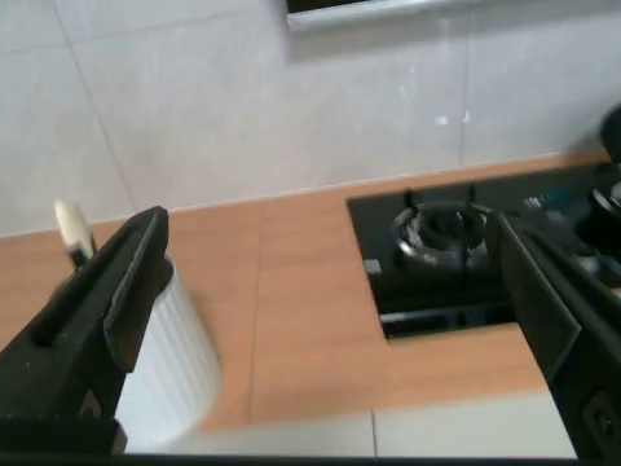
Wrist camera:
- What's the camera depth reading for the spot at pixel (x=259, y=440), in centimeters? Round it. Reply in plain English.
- It's 49 centimetres away.
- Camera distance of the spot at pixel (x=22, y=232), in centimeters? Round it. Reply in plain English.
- It's roughly 103 centimetres from the lens.
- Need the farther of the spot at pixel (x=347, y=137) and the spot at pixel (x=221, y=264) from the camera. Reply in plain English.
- Farther: the spot at pixel (x=347, y=137)
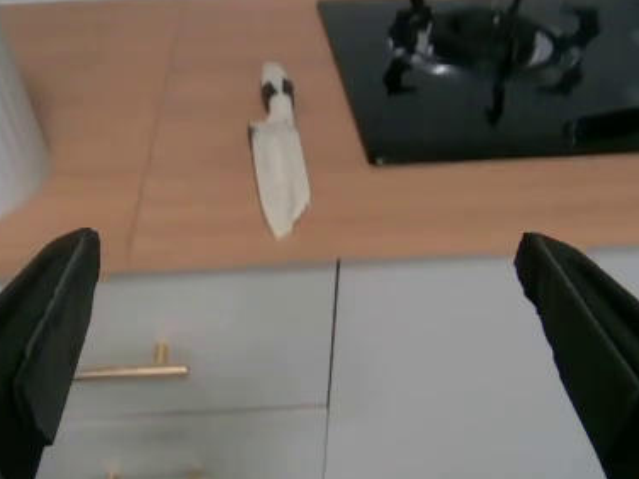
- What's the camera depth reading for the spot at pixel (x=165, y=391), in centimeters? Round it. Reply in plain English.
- It's 52 centimetres away.
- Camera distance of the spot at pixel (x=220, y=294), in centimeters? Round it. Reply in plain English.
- It's roughly 42 centimetres from the lens.
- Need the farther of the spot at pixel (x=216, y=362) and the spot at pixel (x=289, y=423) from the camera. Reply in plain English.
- Farther: the spot at pixel (x=289, y=423)
